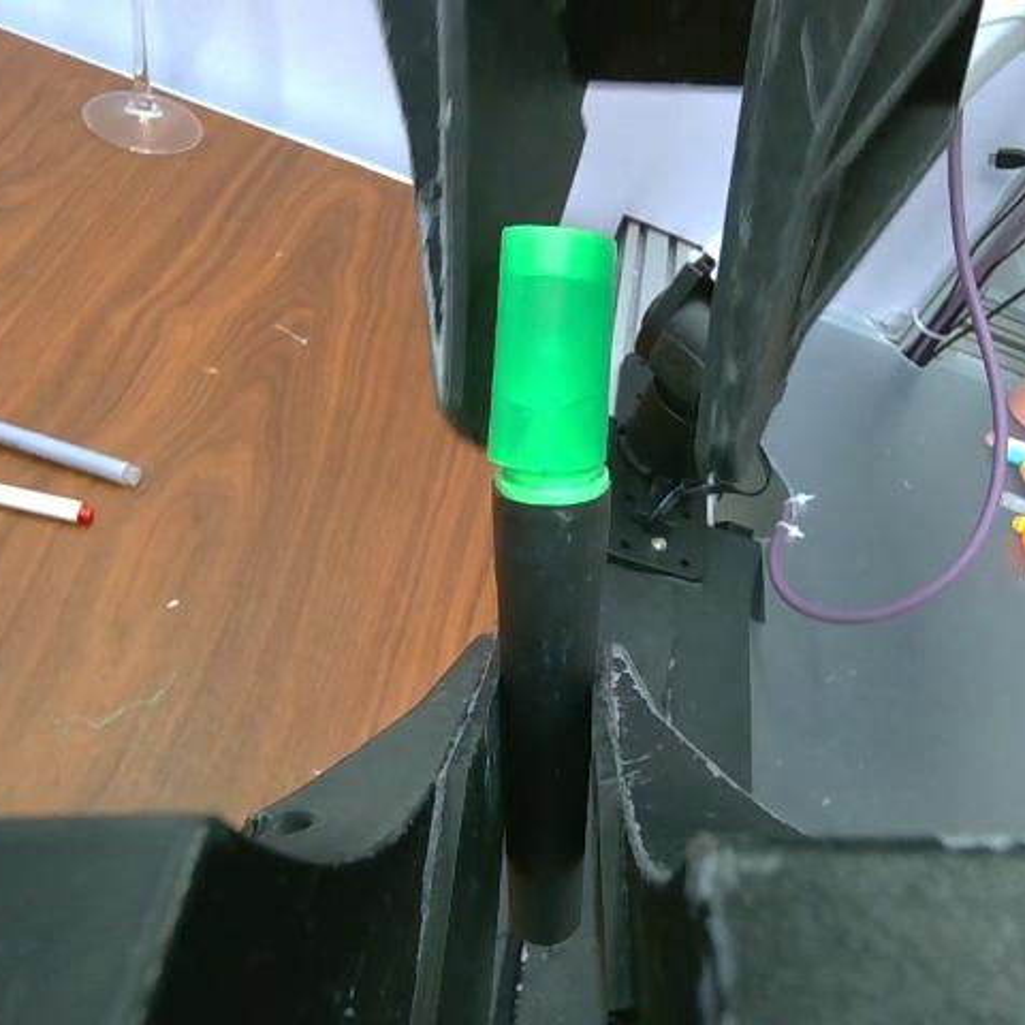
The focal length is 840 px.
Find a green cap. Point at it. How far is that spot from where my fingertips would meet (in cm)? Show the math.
Where the fingertips would meet: at (550, 657), depth ~ 14.8 cm
Green cap: at (556, 287), depth ~ 10.3 cm
Forward = object depth - fingertip depth = 10.3 - 14.8 = -4.5 cm
Right of the fingertips ~ 0.3 cm
Down from the fingertips ~ -5.3 cm
Distance = sqrt(forward**2 + right**2 + down**2) = sqrt((-4.5)**2 + 0.3**2 + (-5.3)**2) = 7.0 cm
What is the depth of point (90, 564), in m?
0.402
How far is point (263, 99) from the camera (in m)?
0.724
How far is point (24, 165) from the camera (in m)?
0.553
